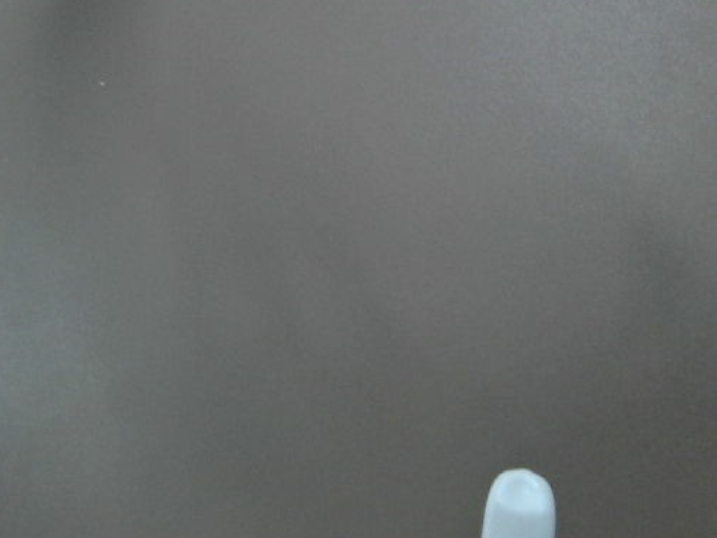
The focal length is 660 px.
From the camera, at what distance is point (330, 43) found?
304 millimetres

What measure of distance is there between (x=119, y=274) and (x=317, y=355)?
0.371 ft

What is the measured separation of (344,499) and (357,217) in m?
0.113

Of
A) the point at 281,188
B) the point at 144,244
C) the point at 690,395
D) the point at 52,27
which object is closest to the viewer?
the point at 690,395

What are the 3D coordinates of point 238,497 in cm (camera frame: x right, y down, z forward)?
(-4.9, 9.3, 26.9)

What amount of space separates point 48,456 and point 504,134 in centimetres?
25.2

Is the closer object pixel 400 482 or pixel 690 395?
pixel 690 395

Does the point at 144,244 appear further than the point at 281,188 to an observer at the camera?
Yes

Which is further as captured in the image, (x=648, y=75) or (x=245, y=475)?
(x=245, y=475)

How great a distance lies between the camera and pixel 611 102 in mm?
251

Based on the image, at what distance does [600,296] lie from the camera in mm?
237

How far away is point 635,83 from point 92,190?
0.256 m

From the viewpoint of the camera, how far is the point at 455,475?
9.47 inches

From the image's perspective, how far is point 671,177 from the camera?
0.237m

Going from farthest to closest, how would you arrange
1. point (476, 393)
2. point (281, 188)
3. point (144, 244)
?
point (144, 244) > point (281, 188) > point (476, 393)

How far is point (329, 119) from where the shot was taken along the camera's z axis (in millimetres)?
295

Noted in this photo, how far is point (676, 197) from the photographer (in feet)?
0.771

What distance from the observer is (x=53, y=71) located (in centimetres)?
36.6

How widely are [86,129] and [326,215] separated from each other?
152 millimetres

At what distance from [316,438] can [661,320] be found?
0.135 metres

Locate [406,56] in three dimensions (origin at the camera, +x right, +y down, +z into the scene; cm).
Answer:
(2.1, -9.2, 28.8)

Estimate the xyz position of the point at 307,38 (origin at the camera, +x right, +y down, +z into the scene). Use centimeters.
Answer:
(-2.4, -10.7, 30.9)

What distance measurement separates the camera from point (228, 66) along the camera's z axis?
323mm
